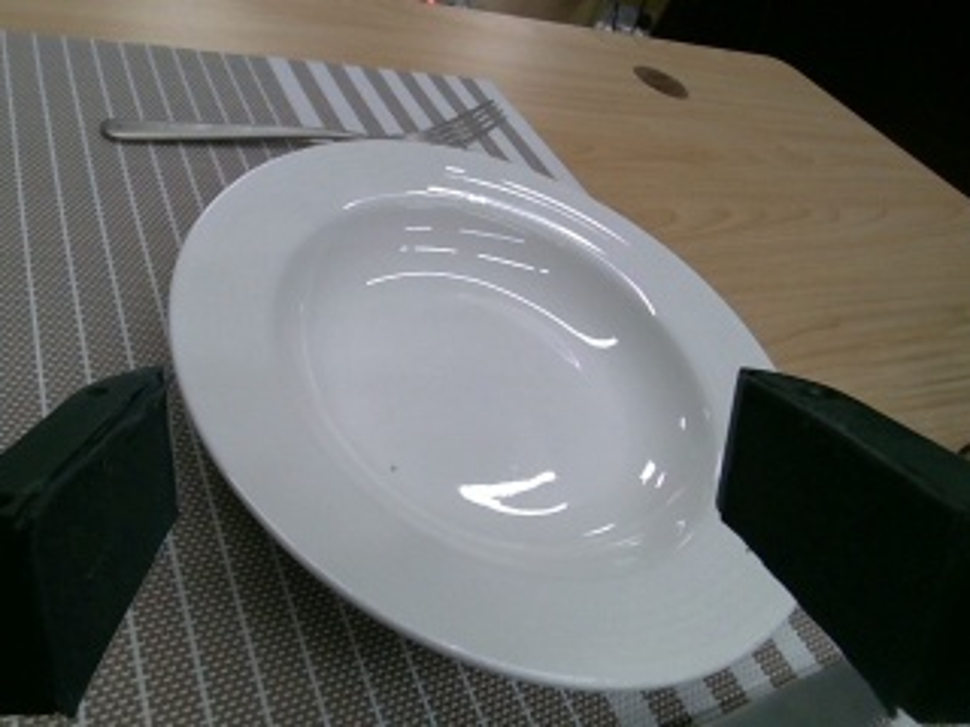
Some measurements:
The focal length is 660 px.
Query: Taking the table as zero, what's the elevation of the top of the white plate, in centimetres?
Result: Its top is 3.9 centimetres up.
